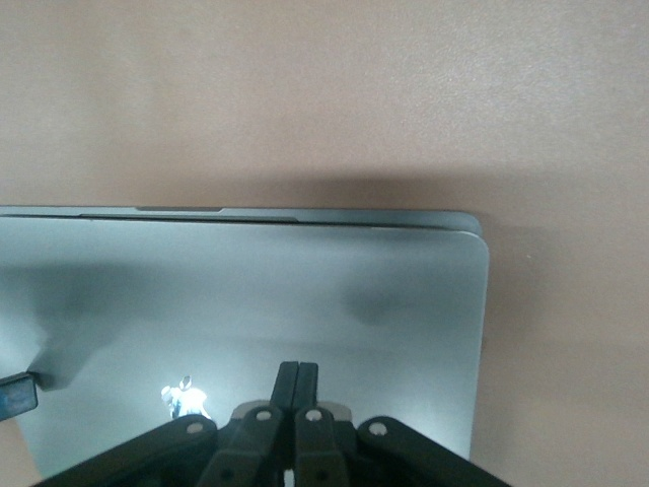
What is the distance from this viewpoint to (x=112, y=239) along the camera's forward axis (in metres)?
0.22

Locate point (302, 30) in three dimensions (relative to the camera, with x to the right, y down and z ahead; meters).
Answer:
(-0.011, -0.096, 0.174)

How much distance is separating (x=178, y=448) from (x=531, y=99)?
175 mm

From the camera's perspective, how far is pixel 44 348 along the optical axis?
0.25 metres

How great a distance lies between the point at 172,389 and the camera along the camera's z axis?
232 millimetres

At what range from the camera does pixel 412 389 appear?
0.632ft

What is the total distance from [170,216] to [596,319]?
0.21 metres

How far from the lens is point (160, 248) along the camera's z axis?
21.0 cm

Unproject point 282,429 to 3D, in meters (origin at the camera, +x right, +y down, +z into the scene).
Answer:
(-0.013, 0.054, 0.114)

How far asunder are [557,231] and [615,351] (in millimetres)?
61

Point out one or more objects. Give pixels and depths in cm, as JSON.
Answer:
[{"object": "lid", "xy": [254, 294], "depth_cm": 20.1}]

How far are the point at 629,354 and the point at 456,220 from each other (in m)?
0.10

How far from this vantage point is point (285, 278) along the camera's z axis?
0.19 metres

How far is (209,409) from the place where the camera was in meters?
0.23

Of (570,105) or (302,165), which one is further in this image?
(302,165)

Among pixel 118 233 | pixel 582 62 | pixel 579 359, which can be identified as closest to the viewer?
pixel 582 62

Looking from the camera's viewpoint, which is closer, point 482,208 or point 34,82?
point 482,208

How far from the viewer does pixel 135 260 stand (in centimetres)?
21.6
